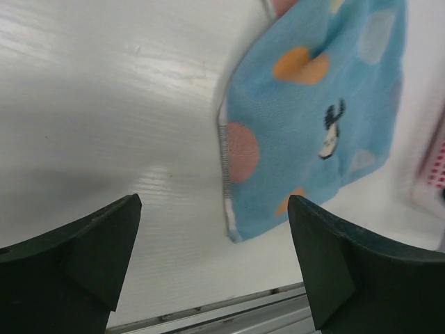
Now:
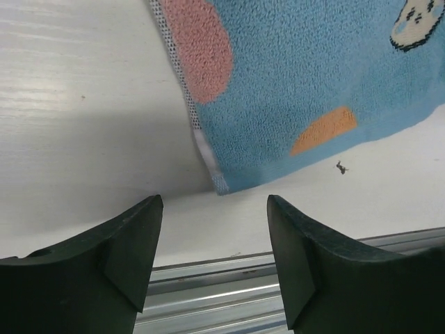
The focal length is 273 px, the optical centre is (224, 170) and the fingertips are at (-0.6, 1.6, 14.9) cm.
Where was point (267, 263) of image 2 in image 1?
[242, 310]
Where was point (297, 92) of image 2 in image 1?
[283, 178]
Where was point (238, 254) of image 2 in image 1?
[232, 297]
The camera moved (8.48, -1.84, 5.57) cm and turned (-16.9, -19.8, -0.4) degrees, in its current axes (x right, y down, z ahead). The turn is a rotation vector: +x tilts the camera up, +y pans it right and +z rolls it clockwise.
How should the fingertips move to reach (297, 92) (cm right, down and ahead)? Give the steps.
Match in image 1: (283, 178)
Lens distortion: small
With the camera's turn undone = (283, 178) rotated by (16.9, 19.8, 0.4) degrees = (400, 90)
Parallax in x = 400 - 297 = 103 px
Pixels from centre = 400 - 224 = 176 px
Depth = (focal length × move right - pixels from centre × move ahead) / parallax = (273 × 8.48 - 176 × 5.57) / 103 = (2315.04 - 980.32) / 103 = 1334.72 / 103 = 13.0 cm
Right of the camera = (x - centre x) × depth / focal length = (297 - 224) × 13.0 / 273 = 3.5 cm
Down from the camera = (y - centre y) × depth / focal length = (92 - 170) × 13.0 / 273 = -3.7 cm
From the fingertips = (right, down, depth) - fingertips = (3.5, -3.7, 13.0) - (-0.6, 1.6, 14.9) = (4.1, -5.3, -1.9) cm
Would the fingertips close on that exact spot? no
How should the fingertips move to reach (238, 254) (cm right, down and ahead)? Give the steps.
Match in image 1: (232, 297)
Lens distortion: small
With the camera's turn undone = (232, 297) rotated by (16.9, 19.8, 0.4) degrees = (326, 214)
Parallax in x = 326 - 238 = 88 px
Pixels from centre = 326 - 224 = 102 px
Depth = (focal length × move right - pixels from centre × move ahead) / parallax = (273 × 8.48 - 102 × 5.57) / 88 = (2315.04 - 568.14) / 88 = 1746.9 / 88 = 19.9 cm
Right of the camera = (x - centre x) × depth / focal length = (238 - 224) × 19.9 / 273 = 1.0 cm
Down from the camera = (y - centre y) × depth / focal length = (254 - 170) × 19.9 / 273 = 6.1 cm
From the fingertips = (right, down, depth) - fingertips = (1.0, 6.1, 19.9) - (-0.6, 1.6, 14.9) = (1.6, 4.5, 5.0) cm
Would the fingertips close on that exact spot? no
